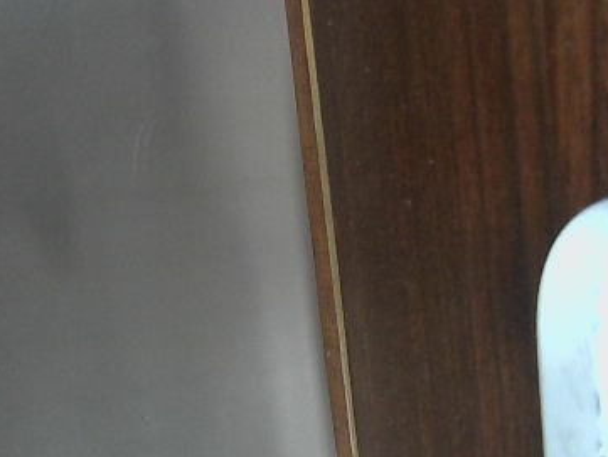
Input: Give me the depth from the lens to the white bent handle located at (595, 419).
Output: Depth: 0.119 m.
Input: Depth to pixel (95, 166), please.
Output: Approximately 0.236 m.
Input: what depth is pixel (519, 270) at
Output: I'd estimate 0.184 m.
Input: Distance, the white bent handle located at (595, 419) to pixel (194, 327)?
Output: Looks like 0.154 m.
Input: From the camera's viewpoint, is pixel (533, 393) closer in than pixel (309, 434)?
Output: Yes.
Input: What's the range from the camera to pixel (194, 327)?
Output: 0.251 m from the camera.
